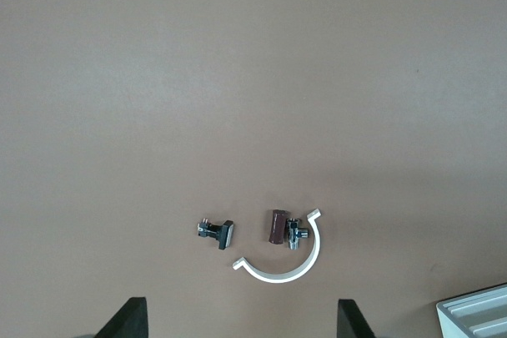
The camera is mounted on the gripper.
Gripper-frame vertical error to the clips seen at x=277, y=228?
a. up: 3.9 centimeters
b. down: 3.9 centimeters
b
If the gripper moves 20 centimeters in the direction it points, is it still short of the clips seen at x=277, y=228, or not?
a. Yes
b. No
a
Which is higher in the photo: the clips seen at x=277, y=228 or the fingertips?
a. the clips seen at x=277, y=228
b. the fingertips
a
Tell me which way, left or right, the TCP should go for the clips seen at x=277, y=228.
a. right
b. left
a
